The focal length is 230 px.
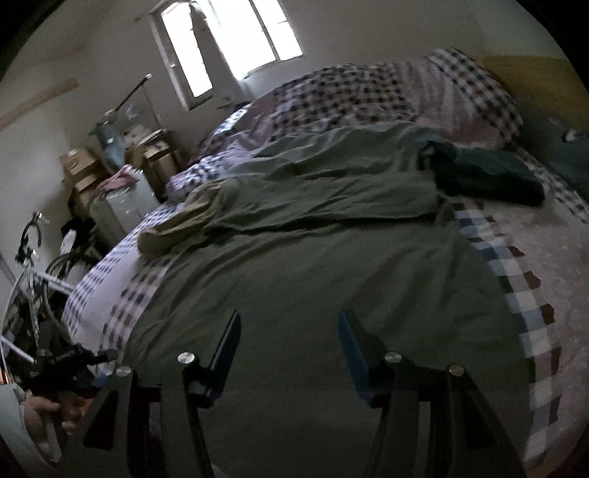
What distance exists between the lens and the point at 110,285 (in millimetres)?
473

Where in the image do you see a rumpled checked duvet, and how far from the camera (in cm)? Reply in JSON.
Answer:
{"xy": [368, 96], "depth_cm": 67.8}

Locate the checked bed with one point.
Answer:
(522,294)

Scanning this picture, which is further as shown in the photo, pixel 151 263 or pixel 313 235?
pixel 151 263

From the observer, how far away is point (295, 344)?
0.198m

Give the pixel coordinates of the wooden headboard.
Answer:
(533, 77)

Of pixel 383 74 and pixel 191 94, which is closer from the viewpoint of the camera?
pixel 383 74

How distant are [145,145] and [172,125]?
0.297 m

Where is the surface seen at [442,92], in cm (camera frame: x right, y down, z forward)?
(51.2, -54.8, 48.1)

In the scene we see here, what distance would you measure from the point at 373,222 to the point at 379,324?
183 mm

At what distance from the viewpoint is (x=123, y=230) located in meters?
1.155

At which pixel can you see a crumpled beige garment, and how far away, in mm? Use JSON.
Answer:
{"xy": [176, 228], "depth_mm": 443}

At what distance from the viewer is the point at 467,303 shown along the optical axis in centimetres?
16.0

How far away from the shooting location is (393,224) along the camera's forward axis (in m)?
0.306

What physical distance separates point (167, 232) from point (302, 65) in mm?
1230

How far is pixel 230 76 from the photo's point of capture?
101.7 cm

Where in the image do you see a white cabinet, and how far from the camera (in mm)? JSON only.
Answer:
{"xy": [122, 198], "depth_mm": 1130}

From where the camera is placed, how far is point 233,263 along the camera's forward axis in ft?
1.056

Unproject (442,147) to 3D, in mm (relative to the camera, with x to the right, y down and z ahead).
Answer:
(272, -193, 306)

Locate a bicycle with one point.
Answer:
(33,279)

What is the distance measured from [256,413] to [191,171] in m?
0.998

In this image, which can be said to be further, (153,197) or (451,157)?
(153,197)

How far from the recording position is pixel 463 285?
0.578 ft
